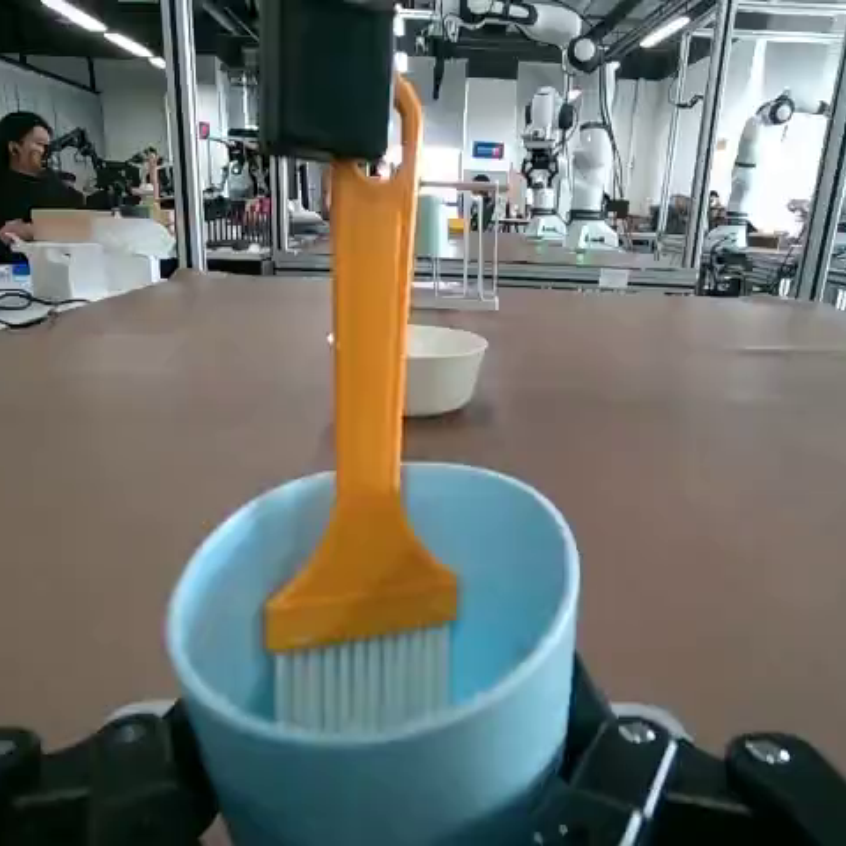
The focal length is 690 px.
In the wrist camera image, the vertical offset of the orange brush at x=367, y=462 from the gripper's pointing line is 4.9 centimetres up.
For the fingers to line up with the orange brush at x=367, y=462, the hand should shift 0.5 centimetres to the left.
The separation between the fingertips and the cup at x=390, y=785 measures 6.8 centimetres.
